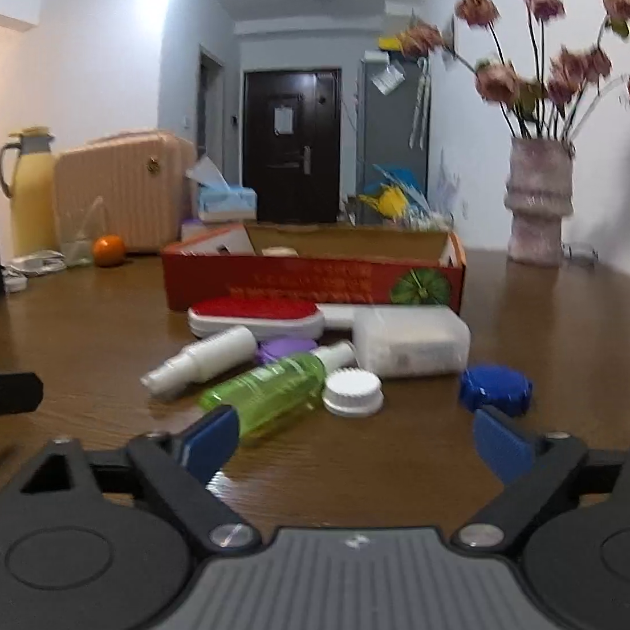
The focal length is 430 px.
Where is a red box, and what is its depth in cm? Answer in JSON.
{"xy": [343, 263], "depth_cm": 40.9}
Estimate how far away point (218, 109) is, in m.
3.91
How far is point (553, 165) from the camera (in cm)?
67.4
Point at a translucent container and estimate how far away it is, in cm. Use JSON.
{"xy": [397, 341], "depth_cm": 30.9}
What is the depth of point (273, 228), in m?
0.64
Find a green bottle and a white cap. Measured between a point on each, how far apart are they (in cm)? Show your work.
Green bottle: at (267, 397), depth ~ 24.9 cm
White cap: at (352, 392), depth ~ 27.2 cm
Difference across the image ~ 5.1 cm
Depth difference = 27.2 - 24.9 = 2.3 cm
Distance = sqrt(difference across the image**2 + depth difference**2) = sqrt(5.1**2 + 2.3**2) = 5.6 cm
